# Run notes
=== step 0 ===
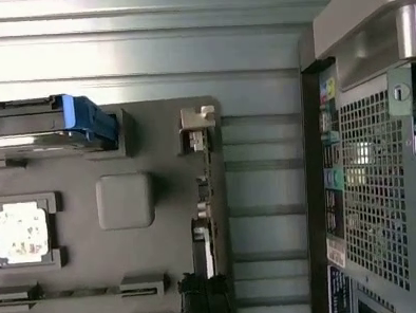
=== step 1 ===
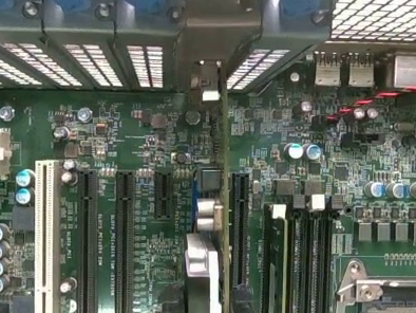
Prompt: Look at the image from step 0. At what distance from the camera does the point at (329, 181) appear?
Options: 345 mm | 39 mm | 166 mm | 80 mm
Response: 345 mm

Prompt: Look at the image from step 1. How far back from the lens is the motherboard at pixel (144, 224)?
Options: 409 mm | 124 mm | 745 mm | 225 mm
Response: 225 mm

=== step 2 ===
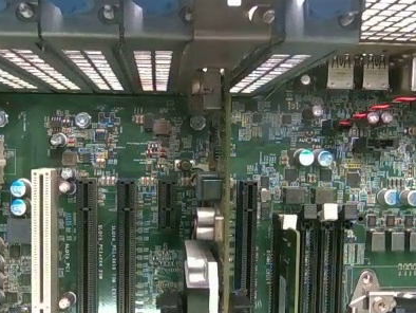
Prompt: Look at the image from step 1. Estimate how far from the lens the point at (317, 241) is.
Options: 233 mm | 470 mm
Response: 233 mm

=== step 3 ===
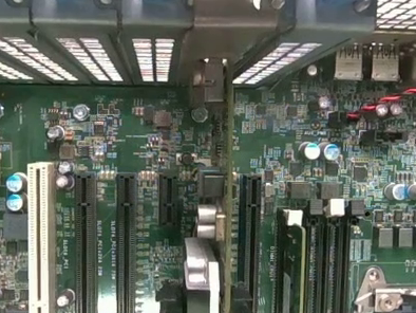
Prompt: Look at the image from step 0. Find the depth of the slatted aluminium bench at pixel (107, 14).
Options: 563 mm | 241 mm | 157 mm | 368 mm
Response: 368 mm

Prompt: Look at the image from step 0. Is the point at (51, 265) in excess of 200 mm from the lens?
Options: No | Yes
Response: Yes

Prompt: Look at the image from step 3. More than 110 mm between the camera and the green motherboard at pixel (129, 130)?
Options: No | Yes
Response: Yes

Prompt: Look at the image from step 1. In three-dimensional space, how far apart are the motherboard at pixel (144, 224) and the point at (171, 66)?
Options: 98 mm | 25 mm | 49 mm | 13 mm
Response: 98 mm

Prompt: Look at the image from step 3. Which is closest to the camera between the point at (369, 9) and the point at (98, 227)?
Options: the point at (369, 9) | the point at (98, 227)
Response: the point at (369, 9)

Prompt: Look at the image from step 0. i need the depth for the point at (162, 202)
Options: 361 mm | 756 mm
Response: 361 mm

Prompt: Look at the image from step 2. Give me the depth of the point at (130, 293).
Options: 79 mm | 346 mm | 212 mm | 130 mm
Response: 212 mm

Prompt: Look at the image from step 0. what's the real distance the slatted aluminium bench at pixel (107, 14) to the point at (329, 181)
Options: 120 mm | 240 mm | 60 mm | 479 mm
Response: 240 mm

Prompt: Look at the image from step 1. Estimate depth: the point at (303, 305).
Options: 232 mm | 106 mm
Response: 232 mm

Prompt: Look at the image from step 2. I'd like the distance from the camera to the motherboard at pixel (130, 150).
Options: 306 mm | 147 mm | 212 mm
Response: 212 mm

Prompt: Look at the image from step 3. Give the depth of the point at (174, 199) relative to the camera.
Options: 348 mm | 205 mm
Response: 205 mm

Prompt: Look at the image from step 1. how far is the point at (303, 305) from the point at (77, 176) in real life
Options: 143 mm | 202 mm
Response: 143 mm

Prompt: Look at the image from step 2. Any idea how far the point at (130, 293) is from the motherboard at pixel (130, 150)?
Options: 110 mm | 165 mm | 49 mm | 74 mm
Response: 74 mm

